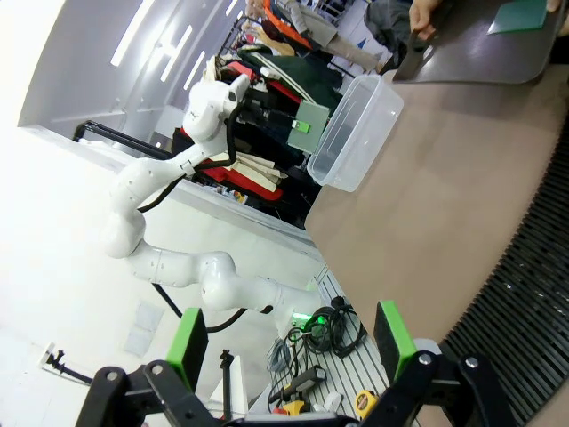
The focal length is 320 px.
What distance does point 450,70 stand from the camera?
2.020ft

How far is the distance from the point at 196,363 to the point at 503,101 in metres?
0.601

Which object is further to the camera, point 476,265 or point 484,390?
point 476,265

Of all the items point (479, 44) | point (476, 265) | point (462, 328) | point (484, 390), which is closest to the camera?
point (484, 390)

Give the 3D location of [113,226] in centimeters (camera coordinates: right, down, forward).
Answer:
(-48.7, 1.4, 82.4)

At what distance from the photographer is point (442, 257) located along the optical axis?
48.3 centimetres

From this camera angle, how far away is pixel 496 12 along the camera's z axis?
1.556 feet

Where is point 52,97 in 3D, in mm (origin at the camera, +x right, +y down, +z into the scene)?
(-1741, -926, 1822)

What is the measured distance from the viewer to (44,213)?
1.761 meters

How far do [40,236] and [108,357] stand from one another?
44.56 inches

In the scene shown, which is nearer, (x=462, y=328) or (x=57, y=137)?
(x=462, y=328)

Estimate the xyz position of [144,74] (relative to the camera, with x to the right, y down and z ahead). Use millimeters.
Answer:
(-1863, -1948, 3673)

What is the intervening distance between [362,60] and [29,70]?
285.9 centimetres

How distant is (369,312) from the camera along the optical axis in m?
0.601

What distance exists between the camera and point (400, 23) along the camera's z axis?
1.548 m

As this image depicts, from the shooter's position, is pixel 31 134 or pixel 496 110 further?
pixel 31 134

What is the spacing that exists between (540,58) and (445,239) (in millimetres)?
362

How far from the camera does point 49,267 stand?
6.199 ft

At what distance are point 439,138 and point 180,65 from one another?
5835 mm

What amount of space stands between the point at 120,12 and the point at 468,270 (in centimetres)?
306.2

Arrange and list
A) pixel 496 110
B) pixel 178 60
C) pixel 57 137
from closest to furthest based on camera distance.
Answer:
pixel 496 110 → pixel 57 137 → pixel 178 60

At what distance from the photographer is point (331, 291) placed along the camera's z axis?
3.349 feet

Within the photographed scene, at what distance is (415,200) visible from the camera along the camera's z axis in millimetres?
605
